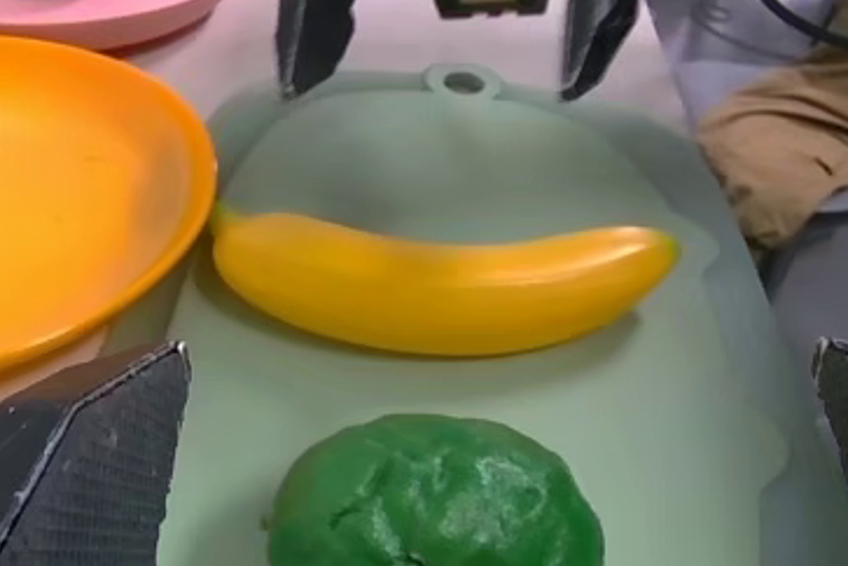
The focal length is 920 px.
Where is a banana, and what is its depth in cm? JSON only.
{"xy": [351, 286], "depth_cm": 26.9}
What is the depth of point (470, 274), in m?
0.273
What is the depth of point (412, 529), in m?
0.175
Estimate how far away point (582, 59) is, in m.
0.234
